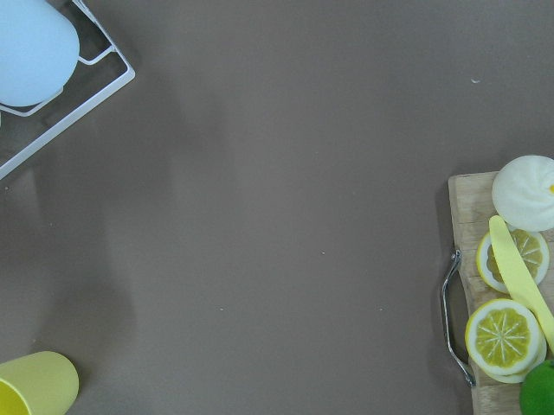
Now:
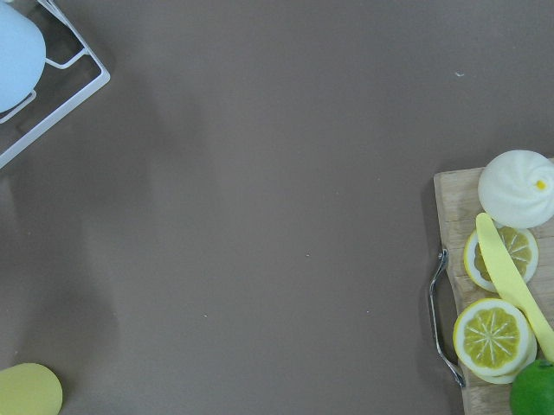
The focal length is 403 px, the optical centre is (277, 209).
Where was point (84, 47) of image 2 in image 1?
[111, 44]
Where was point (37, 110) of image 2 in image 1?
[64, 104]
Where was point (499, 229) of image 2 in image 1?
[512, 232]
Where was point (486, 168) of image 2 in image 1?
[501, 172]
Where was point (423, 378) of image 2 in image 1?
[434, 376]
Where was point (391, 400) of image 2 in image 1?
[402, 398]
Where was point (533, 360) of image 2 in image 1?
[543, 361]
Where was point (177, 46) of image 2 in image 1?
[201, 46]
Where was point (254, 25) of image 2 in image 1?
[276, 28]
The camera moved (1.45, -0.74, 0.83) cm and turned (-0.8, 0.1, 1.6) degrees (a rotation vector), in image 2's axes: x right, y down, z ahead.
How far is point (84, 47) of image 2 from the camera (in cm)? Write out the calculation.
In image 1: (111, 44)
Lens distortion: small
Without the rotation = (111, 44) rotated by (0.8, -0.1, -1.6) degrees = (105, 42)
Parallax in x = 105 - 84 = 21 px
Pixels from centre = 105 - 277 = -172 px
Depth = (focal length × move right - pixels from centre × move ahead) / parallax = (403 × 1.45 - (-172) × 0.83) / 21 = (584.35 - (-142.76)) / 21 = 727.11 / 21 = 34.6 cm
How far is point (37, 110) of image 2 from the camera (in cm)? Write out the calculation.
In image 1: (64, 104)
Lens distortion: small
Without the rotation = (64, 104) rotated by (0.8, -0.1, -1.6) degrees = (59, 104)
Parallax in x = 59 - 37 = 22 px
Pixels from centre = 59 - 277 = -218 px
Depth = (focal length × move right - pixels from centre × move ahead) / parallax = (403 × 1.45 - (-218) × 0.83) / 22 = (584.35 - (-180.94)) / 22 = 765.29 / 22 = 34.8 cm
